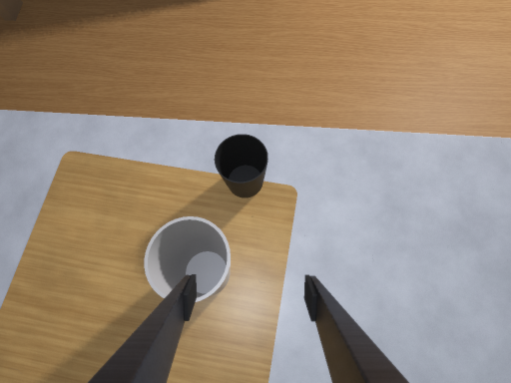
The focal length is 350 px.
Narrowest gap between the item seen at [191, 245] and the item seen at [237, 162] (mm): 57
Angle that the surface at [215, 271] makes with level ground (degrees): 0
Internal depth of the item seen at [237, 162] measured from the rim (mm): 67
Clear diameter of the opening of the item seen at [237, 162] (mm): 56
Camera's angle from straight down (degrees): 20
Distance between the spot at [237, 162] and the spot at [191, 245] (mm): 121
